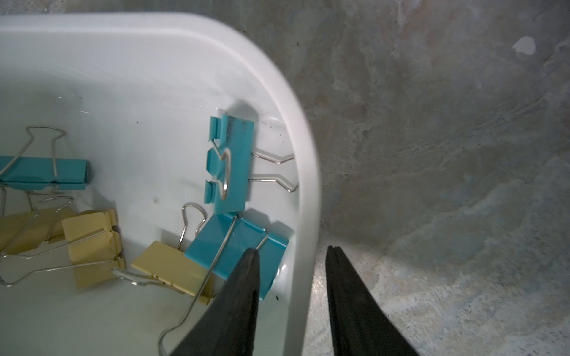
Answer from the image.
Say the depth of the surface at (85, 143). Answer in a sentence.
The surface at (85, 143) sits 162 mm from the camera.

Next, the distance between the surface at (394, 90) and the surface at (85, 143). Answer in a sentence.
The distance from the surface at (394, 90) to the surface at (85, 143) is 230 mm.

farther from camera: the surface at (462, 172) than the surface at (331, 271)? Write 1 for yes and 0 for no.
1

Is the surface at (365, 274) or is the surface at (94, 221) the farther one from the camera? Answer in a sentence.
Of the two, the surface at (365, 274) and the surface at (94, 221), the farther is the surface at (94, 221).

